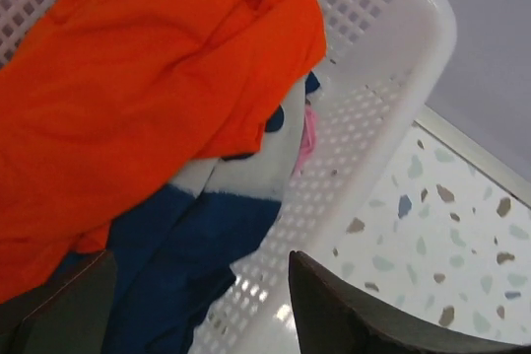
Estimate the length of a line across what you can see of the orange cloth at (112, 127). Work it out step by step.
True span ≈ 13.5 cm
Edges: (43, 17), (153, 192)
Span in the image = √((153 - 43)² + (192 - 17)²) = 207 px
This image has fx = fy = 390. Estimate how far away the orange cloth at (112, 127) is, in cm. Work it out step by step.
Depth = focal length × true span / span in the image = 390 × 13.5 / 207 = 25.4 cm
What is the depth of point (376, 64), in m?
0.286
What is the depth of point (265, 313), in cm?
20.8
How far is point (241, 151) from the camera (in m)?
0.265
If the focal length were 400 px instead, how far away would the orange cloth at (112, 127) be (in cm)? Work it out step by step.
Depth = focal length × true span / span in the image = 400 × 13.5 / 207 = 26.1 cm
